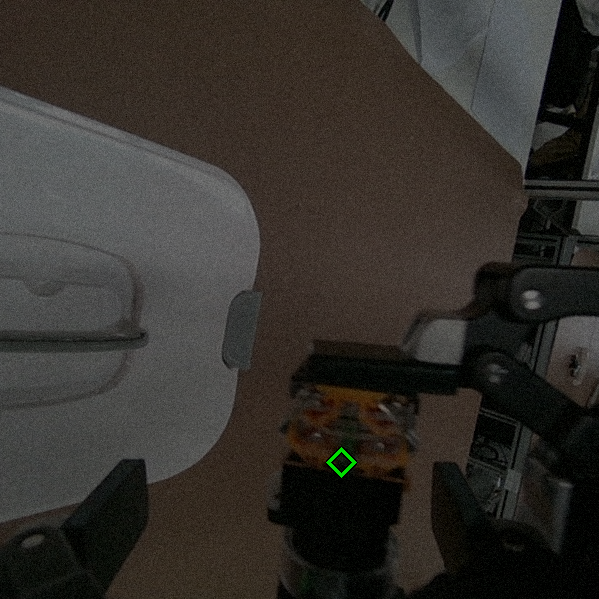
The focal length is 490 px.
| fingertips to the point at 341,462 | 20mm |
